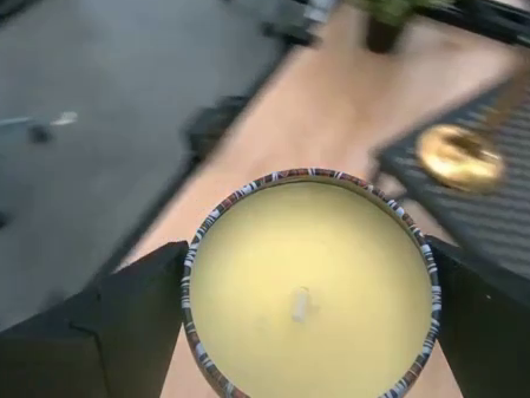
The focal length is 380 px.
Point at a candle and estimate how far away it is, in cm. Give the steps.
Location: (309, 297)
Edges: (189, 288), (431, 286)
Apparent span = √((431 − 189)² + (288 − 286)²) = 242 px
True span ≈ 6.1 cm
Distance from the camera = focal length × true span / apparent span = 380 × 6.1 / 242 = 9.6 cm
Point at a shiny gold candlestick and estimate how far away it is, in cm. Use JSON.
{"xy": [458, 154], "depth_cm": 31.7}
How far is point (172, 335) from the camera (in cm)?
8.9
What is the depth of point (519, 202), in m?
0.309
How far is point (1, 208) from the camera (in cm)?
139.5
